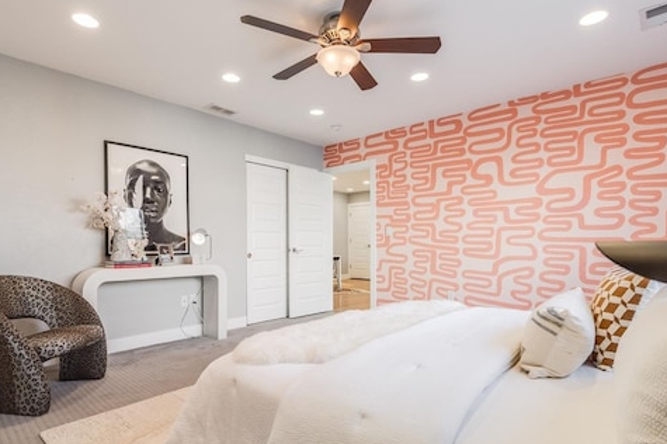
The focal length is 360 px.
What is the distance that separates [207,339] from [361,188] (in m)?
6.43

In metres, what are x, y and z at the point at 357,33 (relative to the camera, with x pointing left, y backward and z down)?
(-0.13, -2.14, -1.09)

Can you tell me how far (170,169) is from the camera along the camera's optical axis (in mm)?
3721

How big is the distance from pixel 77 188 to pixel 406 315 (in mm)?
2973

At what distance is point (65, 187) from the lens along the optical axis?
304cm

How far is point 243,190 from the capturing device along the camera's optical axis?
439 centimetres

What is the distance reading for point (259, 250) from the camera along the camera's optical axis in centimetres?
456

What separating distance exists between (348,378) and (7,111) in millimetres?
3351

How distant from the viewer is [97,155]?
3241mm

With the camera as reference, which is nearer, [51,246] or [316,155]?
[51,246]

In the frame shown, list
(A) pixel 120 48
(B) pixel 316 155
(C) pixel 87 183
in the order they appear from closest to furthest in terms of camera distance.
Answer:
(A) pixel 120 48, (C) pixel 87 183, (B) pixel 316 155

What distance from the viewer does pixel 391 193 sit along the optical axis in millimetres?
4700

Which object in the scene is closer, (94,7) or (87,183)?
(94,7)

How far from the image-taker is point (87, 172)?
125 inches

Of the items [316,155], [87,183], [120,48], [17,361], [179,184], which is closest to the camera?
[17,361]

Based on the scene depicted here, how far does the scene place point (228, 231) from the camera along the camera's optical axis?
4.22 m

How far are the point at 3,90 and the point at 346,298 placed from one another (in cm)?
532

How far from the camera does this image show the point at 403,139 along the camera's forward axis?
459 centimetres

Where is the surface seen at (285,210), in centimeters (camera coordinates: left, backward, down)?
(66, -491, -15)

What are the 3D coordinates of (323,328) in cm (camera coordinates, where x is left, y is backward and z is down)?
(5, -179, 53)

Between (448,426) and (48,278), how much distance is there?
130 inches

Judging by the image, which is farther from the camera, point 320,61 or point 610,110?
point 610,110

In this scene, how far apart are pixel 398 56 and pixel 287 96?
119cm
